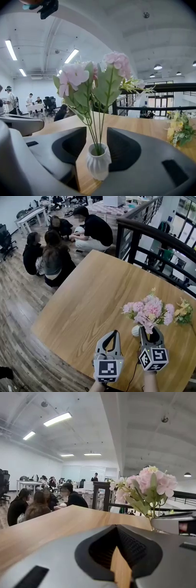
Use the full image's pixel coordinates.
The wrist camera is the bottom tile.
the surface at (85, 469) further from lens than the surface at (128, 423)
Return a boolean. true
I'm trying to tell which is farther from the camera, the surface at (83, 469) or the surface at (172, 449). the surface at (83, 469)
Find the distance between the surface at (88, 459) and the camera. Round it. 4.9 m
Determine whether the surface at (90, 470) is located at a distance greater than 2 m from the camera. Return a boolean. true
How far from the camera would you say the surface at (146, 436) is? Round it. 2.3 m
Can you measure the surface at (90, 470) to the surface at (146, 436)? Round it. 3.7 m
